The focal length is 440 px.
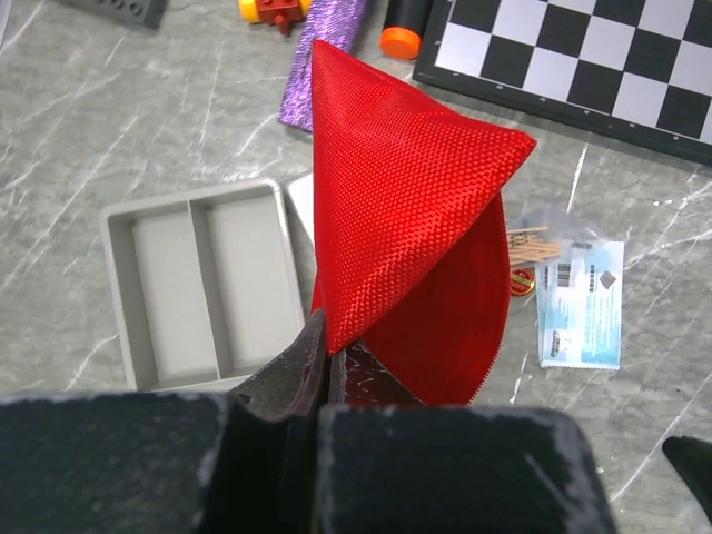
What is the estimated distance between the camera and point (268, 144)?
0.365 m

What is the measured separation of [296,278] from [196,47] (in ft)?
0.715

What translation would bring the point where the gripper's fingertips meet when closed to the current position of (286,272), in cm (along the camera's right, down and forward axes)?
(-5.1, -1.6, 21.3)

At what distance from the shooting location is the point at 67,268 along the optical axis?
369mm

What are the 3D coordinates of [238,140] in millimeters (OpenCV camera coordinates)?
(-97, -109, 365)

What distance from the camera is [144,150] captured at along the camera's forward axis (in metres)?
0.367

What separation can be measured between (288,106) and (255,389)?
0.294 meters

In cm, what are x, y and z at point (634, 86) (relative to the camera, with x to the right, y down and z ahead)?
(21.9, -14.4, 33.7)

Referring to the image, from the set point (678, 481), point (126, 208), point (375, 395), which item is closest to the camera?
point (375, 395)

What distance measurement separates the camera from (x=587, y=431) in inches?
14.11

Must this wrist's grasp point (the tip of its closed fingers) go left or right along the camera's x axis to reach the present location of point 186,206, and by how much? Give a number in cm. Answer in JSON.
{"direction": "left", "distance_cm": 12.8}

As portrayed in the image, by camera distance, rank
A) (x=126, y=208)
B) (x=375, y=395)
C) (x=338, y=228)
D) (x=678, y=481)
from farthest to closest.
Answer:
(x=678, y=481), (x=126, y=208), (x=338, y=228), (x=375, y=395)

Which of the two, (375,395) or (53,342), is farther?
(53,342)

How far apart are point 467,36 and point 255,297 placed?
27.0 cm

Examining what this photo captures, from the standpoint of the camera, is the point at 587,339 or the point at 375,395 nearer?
the point at 375,395

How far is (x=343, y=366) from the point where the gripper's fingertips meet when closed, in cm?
5.4

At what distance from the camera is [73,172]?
369 millimetres

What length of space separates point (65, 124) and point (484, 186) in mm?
405

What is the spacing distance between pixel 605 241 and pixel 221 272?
31.7 centimetres

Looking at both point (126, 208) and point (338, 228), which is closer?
point (338, 228)

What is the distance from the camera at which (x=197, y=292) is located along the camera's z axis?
36.3cm

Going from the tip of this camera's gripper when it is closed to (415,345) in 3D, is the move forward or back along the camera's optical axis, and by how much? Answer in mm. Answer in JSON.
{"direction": "forward", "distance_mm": 22}

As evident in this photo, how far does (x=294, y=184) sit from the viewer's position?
344 millimetres

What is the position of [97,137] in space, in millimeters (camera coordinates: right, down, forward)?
(-220, -113, 368)

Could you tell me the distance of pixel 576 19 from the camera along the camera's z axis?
13.32 inches

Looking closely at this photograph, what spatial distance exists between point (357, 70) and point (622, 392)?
35.4 cm

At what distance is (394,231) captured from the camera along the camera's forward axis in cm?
9.8
